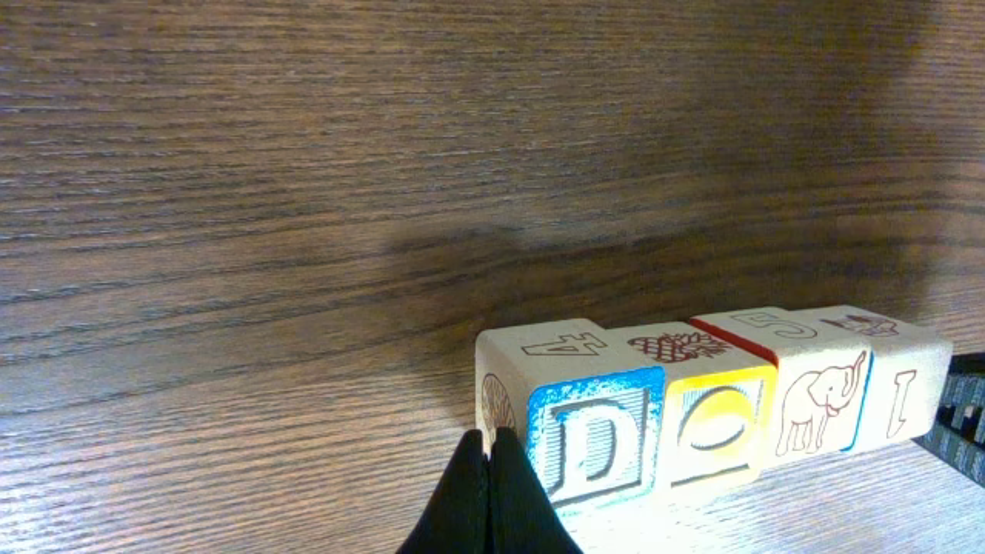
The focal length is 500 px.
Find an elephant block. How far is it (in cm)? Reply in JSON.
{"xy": [819, 353], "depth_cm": 11.4}
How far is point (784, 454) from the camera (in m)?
0.117
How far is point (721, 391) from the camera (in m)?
0.104
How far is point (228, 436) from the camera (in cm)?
10.3
